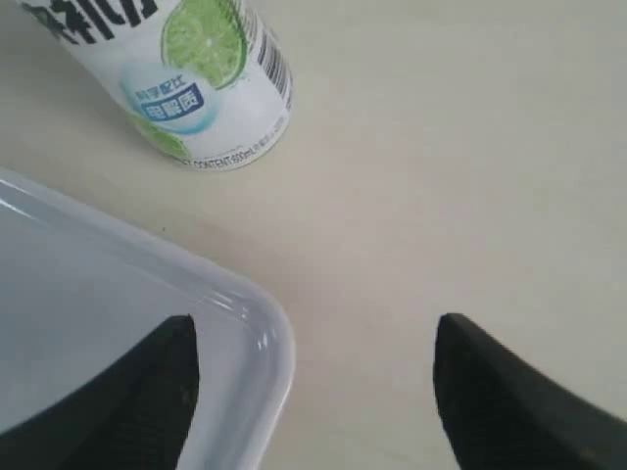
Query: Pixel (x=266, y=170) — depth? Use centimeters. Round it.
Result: Roughly 22 centimeters
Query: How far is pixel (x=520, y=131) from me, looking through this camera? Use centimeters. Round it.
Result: Roughly 20 centimeters
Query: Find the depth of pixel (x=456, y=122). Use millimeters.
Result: Roughly 206 millimeters
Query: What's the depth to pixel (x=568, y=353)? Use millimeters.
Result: Roughly 168 millimeters
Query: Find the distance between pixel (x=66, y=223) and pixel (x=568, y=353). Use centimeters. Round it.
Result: Roughly 22 centimeters
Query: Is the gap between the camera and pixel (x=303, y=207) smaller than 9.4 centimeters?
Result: Nope
